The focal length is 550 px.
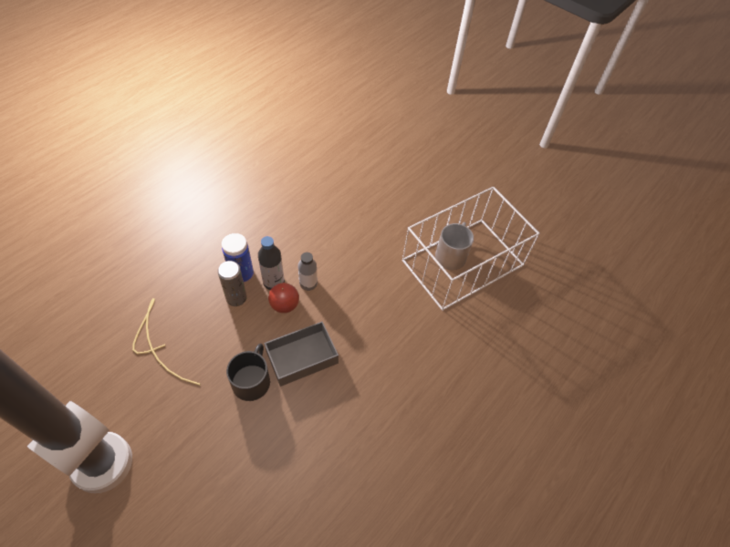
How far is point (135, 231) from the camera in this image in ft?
4.964

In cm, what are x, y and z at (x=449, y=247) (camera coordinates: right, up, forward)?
(21.9, 6.7, 141.9)

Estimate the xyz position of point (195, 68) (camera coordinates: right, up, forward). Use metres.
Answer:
(-0.593, 0.718, 1.918)

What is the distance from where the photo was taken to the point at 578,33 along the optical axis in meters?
2.160

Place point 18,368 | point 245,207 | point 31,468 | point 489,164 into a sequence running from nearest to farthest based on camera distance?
1. point 18,368
2. point 31,468
3. point 245,207
4. point 489,164

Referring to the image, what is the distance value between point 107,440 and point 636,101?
76.90 inches

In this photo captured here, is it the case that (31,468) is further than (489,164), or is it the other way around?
(489,164)

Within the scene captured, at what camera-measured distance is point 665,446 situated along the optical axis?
4.103 feet

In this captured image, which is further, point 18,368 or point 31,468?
point 31,468

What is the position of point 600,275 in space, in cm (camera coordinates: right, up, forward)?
(65.0, -0.6, 150.9)

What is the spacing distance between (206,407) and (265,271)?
0.350 m

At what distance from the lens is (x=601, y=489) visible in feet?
3.905

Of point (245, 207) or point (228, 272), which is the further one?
point (245, 207)

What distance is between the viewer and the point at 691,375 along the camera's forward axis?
4.442ft

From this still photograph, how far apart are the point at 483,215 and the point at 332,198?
17.36 inches

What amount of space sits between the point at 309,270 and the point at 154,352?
41.9cm

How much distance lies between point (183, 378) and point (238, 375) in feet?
0.412

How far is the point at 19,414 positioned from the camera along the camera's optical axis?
0.832 m

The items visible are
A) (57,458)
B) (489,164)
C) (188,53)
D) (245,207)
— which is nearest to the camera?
(57,458)

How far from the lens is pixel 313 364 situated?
1268mm

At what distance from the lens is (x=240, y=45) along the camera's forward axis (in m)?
2.007

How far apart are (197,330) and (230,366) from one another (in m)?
0.175

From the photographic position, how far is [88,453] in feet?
3.325
